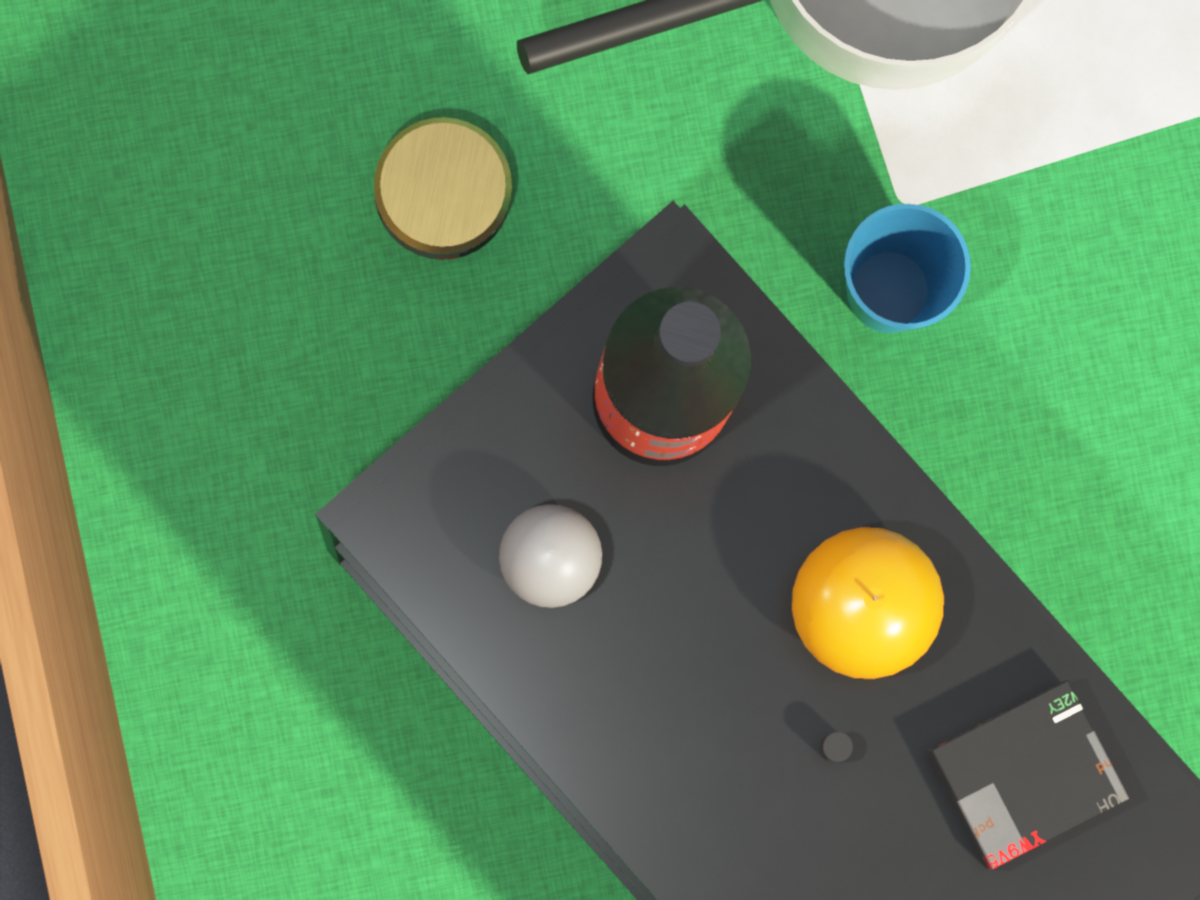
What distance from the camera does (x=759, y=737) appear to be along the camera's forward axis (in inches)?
97.60

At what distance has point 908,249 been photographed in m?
2.767

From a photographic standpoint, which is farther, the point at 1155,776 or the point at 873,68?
the point at 873,68

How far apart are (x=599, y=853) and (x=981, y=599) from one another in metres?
0.361

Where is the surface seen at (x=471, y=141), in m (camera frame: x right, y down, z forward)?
(-0.079, -0.190, 2.749)

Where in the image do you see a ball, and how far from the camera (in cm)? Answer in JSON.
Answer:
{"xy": [550, 555], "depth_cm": 242.8}

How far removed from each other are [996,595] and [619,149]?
17.76 inches

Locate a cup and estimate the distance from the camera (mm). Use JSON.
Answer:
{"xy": [905, 268], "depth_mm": 2782}

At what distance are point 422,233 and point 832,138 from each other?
26.7 centimetres

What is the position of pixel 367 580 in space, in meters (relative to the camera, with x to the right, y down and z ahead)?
(-0.136, 0.076, 2.612)

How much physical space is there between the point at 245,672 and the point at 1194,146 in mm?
679

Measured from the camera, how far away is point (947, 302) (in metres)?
2.696

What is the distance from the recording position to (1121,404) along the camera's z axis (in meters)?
2.783

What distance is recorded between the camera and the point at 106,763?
2548mm

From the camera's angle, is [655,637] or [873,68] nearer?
[655,637]

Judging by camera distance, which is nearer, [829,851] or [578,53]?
[829,851]

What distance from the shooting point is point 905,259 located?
2783 mm

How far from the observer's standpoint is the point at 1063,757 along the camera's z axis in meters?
2.457

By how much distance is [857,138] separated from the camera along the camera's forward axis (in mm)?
2793
